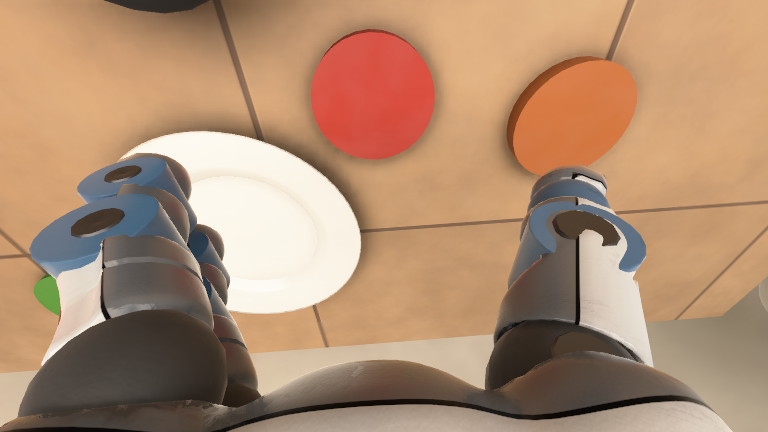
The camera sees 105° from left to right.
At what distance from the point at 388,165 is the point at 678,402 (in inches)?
9.13

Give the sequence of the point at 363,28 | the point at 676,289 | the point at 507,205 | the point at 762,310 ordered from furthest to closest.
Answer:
the point at 762,310 > the point at 676,289 > the point at 507,205 > the point at 363,28

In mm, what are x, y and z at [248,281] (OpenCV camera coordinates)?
(-149, 72, 327)

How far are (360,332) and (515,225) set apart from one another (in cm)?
25.2

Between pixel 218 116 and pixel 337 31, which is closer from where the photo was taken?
pixel 337 31

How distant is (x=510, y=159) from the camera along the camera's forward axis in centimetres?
25.9

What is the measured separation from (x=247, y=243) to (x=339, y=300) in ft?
0.438

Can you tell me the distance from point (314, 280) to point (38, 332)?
370mm

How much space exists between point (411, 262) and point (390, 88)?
0.632ft

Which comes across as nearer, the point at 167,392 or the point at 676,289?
the point at 167,392

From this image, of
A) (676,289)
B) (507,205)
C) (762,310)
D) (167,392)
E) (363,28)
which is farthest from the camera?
(762,310)

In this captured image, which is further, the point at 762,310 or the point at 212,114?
the point at 762,310

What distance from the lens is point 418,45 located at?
0.658 feet

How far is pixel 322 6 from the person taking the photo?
184 mm

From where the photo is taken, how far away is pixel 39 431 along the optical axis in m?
0.032

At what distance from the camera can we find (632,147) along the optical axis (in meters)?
0.259

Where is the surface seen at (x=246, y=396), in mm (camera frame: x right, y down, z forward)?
(-32, 42, 69)

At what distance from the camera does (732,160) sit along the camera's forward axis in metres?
0.274

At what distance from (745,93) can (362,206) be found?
1.052 feet

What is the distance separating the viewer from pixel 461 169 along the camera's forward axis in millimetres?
263

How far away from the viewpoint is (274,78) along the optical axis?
20.8 centimetres

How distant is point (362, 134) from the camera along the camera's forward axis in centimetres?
22.2

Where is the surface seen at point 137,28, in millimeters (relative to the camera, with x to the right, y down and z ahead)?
(-154, -117, 186)
